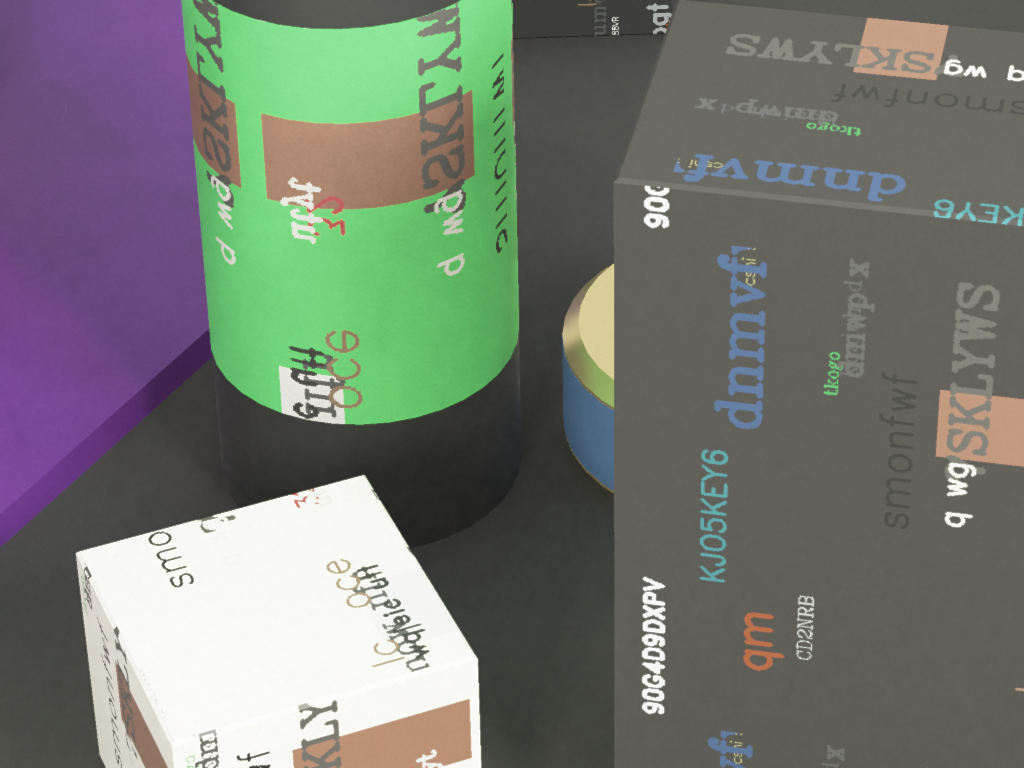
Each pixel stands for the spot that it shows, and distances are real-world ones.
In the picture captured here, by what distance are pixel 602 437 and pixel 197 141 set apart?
0.416 feet

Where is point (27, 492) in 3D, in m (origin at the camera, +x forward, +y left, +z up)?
(0.896, 0.120, -0.027)

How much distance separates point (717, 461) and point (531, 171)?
0.302 meters

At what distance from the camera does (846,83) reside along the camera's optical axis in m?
0.720

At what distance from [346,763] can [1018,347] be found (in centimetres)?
17.3

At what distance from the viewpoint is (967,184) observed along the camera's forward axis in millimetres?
691

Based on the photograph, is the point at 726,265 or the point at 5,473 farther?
the point at 5,473

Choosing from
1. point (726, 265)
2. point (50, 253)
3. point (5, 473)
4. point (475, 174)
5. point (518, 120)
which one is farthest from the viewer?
point (518, 120)

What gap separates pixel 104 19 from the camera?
3.517 feet

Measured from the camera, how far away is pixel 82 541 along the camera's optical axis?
2.934 feet

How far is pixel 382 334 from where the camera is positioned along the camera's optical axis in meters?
0.849

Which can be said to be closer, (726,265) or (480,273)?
(726,265)

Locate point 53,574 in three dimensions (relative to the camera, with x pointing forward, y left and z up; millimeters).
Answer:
(884, 112, -46)

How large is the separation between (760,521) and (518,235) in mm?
272

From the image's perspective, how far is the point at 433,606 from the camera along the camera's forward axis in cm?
77.8

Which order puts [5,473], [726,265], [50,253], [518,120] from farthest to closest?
[518,120] → [50,253] → [5,473] → [726,265]

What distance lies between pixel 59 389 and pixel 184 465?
0.040m

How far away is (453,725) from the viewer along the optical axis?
30.45 inches

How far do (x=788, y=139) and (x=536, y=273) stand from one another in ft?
0.923

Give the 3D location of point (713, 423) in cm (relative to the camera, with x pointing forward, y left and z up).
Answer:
(72.5, -4.0, -0.8)

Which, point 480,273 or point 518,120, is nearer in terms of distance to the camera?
point 480,273

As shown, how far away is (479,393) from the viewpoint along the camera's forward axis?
2.871ft

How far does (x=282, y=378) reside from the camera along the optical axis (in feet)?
2.827
